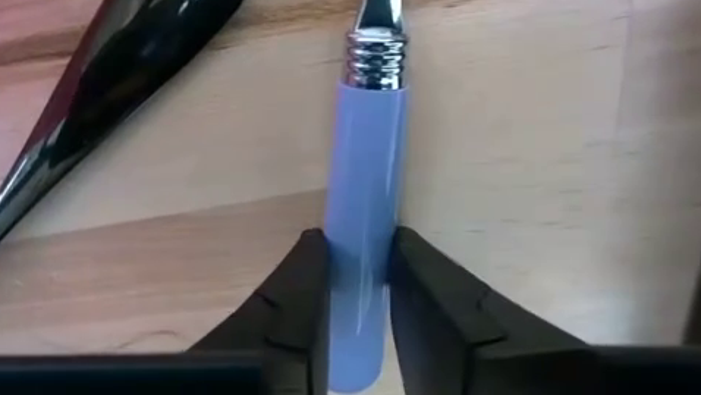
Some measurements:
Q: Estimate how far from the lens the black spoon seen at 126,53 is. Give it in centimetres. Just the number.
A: 8.2
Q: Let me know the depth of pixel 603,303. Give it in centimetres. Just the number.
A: 12.7
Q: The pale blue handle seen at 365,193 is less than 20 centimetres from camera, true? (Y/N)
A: Y.
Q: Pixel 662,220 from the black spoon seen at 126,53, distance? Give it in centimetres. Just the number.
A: 12.2
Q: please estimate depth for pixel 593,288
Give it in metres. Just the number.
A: 0.124
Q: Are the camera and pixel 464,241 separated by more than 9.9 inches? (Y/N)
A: N.
